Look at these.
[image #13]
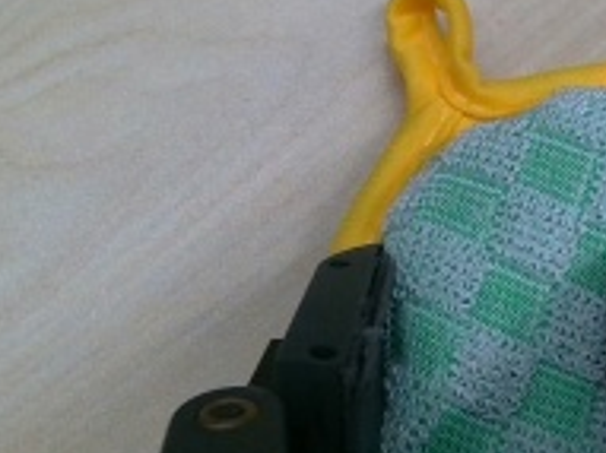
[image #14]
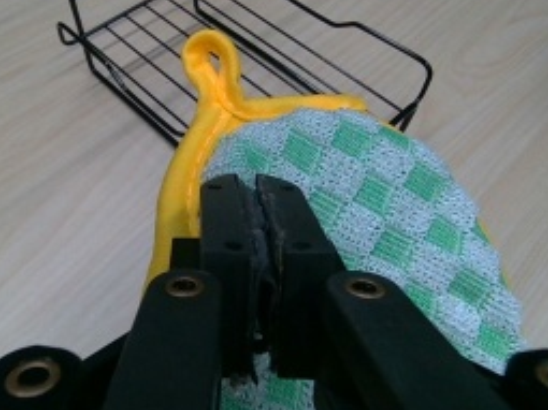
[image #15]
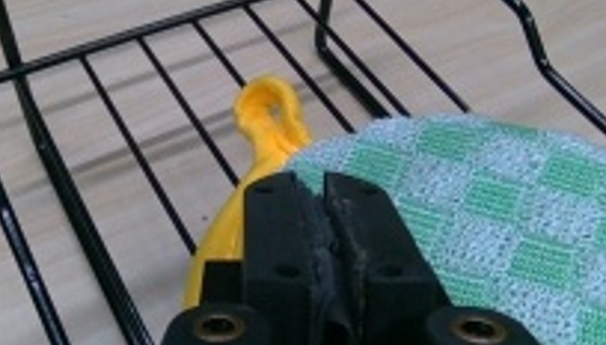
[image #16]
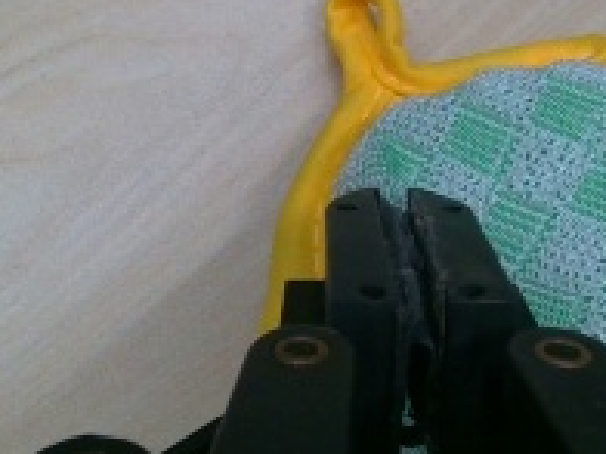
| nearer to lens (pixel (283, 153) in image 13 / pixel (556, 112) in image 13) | pixel (556, 112) in image 13 |
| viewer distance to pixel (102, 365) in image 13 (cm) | 13.4 |
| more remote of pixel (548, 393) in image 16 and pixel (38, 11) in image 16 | pixel (38, 11) in image 16 |
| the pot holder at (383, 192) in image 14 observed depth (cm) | 13.8 |
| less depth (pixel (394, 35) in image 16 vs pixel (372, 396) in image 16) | pixel (372, 396) in image 16 |
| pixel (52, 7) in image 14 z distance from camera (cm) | 36.3 |
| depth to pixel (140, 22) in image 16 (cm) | 15.1 |
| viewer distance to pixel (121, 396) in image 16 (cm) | 13.5 |
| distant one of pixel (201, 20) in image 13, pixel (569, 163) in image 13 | pixel (201, 20) in image 13 |
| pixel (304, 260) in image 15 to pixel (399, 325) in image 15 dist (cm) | 1.4 |
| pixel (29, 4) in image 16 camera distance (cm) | 15.3 |
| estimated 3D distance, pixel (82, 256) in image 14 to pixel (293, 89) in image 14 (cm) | 18.8 |
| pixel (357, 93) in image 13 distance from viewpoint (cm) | 14.0 |
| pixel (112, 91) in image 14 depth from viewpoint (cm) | 32.2 |
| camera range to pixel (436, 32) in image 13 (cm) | 13.4 |
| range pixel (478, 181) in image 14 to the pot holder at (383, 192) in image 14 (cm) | 20.5 |
